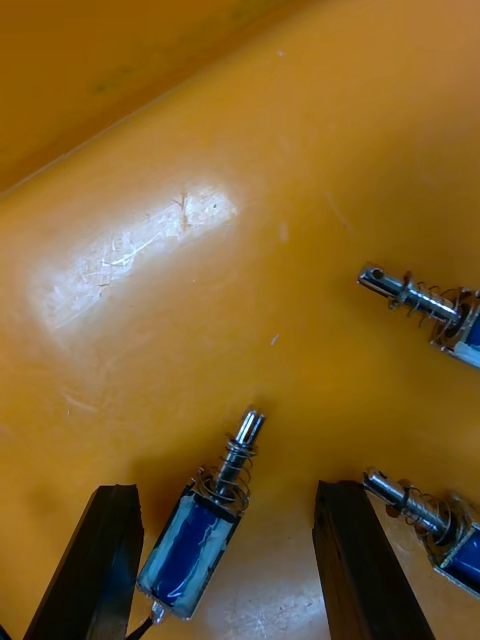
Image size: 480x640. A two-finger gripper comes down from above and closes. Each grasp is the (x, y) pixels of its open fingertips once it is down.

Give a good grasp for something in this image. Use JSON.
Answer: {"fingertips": [[134, 487], [263, 559]]}

